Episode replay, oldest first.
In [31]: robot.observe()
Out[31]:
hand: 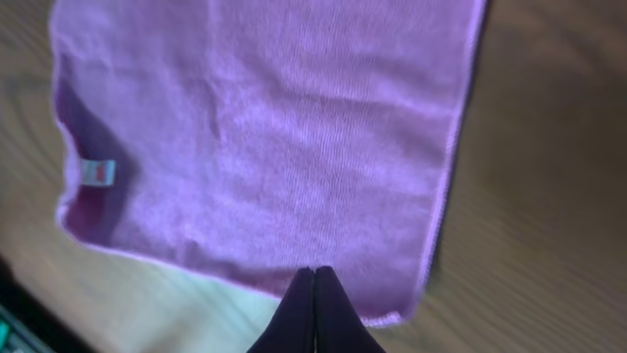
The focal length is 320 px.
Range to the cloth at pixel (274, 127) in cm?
21.2 cm
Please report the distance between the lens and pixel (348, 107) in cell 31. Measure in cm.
19.7 cm
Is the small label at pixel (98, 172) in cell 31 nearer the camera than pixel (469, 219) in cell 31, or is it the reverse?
pixel (469, 219) in cell 31
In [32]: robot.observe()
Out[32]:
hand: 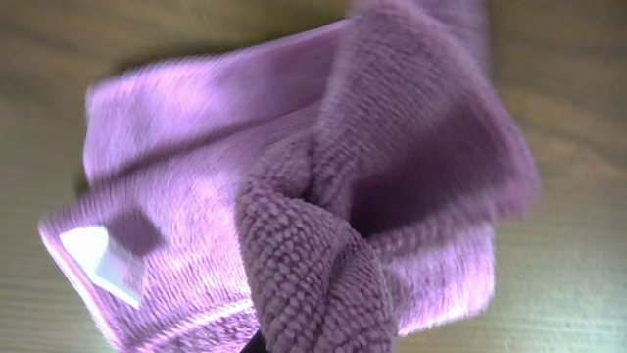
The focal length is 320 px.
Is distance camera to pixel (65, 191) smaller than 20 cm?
yes
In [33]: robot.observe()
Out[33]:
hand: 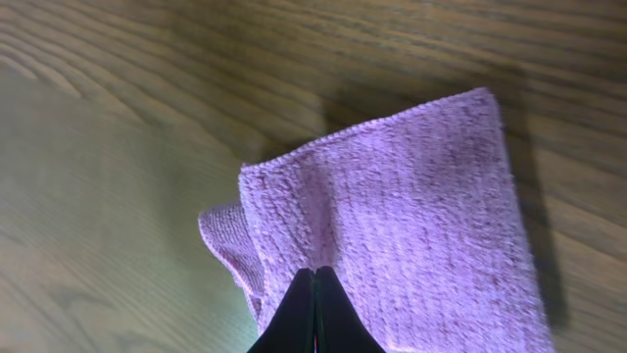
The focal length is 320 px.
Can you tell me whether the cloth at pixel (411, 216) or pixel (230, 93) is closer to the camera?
the cloth at pixel (411, 216)
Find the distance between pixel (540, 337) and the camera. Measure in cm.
14.8 cm
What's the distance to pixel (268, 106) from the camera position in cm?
19.4 cm
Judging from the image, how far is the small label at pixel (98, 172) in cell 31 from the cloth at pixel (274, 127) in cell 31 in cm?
15.5 cm
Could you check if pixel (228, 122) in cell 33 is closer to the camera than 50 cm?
yes
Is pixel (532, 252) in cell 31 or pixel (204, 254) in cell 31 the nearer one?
pixel (532, 252) in cell 31
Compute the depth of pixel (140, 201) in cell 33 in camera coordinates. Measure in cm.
25.6 cm
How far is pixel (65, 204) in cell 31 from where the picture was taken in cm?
26.4 cm
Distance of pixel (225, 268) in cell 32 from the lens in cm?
13.7 cm
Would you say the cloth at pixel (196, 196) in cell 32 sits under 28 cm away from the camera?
yes
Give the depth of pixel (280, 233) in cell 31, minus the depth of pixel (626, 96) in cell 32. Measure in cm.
7.3 cm
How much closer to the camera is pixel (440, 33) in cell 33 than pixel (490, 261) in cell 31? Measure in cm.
3.7 cm
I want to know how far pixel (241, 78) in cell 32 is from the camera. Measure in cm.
12.6 cm
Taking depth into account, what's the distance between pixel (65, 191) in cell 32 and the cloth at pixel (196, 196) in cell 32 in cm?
5.5 cm
